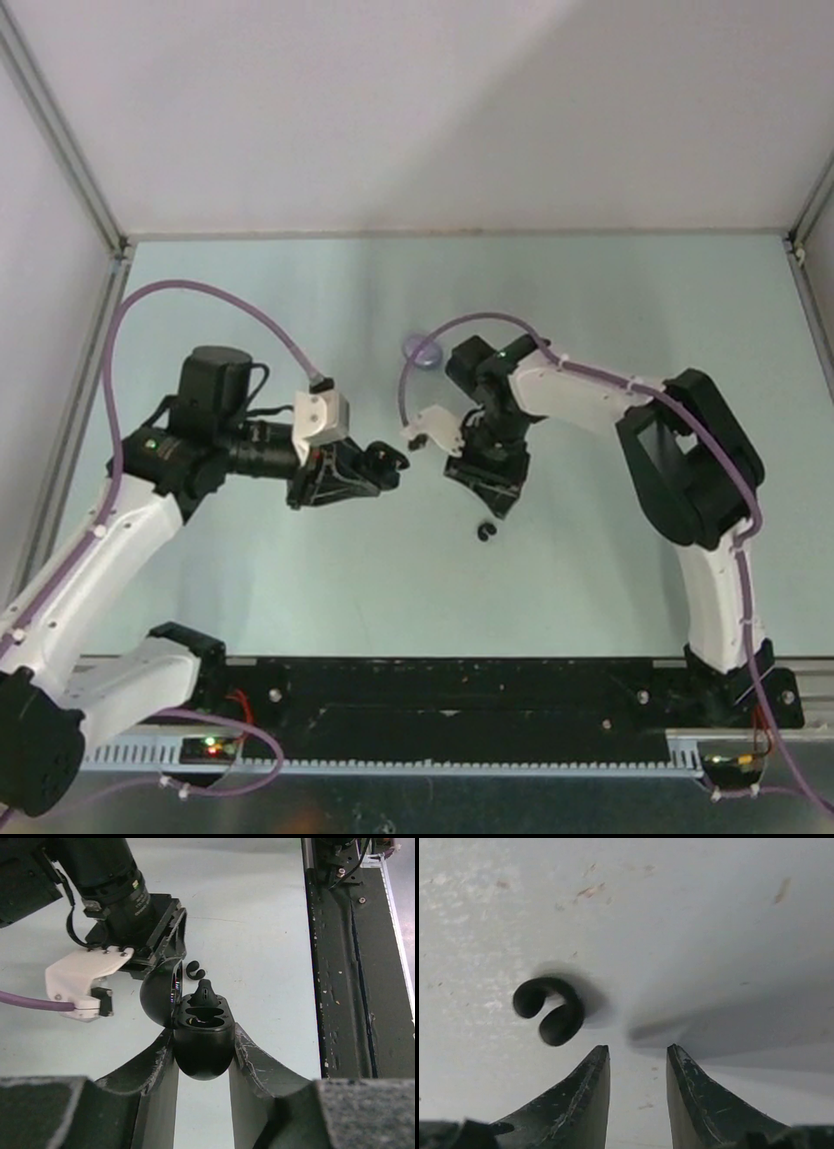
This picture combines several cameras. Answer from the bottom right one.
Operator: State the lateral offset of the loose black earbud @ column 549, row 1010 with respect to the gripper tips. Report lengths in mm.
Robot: left 34 mm
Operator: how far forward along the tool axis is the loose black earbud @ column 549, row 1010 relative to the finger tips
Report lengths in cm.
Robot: approx. 1.3 cm
